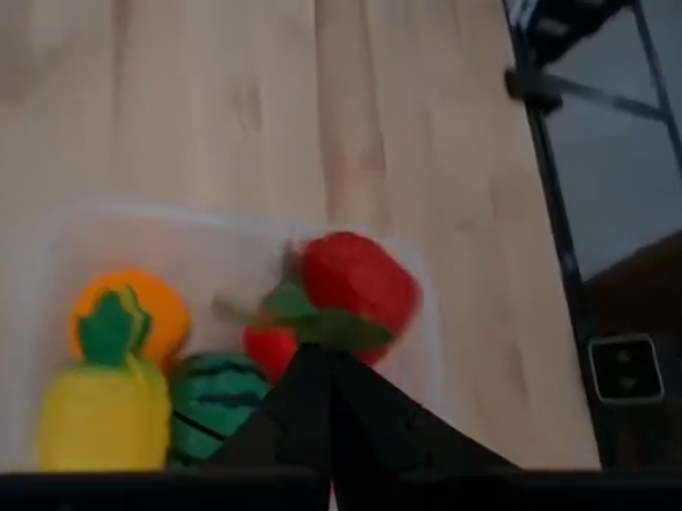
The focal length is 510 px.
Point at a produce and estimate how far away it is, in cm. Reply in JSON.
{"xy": [105, 400], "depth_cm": 17.9}
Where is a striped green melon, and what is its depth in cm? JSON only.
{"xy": [219, 388], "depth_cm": 21.7}
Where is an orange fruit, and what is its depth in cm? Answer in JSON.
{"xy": [160, 302], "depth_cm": 21.3}
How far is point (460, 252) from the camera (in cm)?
38.7
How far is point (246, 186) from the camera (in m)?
0.335
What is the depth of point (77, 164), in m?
0.296
